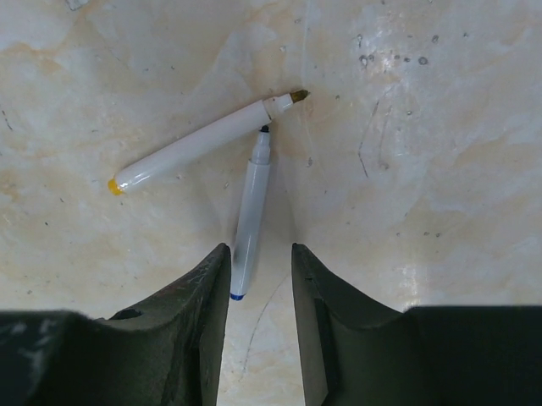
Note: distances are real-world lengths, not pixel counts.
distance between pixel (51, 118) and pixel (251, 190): 8.5 centimetres.
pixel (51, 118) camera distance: 13.1 centimetres.
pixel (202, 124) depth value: 13.1 centimetres.
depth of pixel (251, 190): 14.1 centimetres.
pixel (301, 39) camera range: 11.5 centimetres.
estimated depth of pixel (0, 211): 15.2 centimetres.
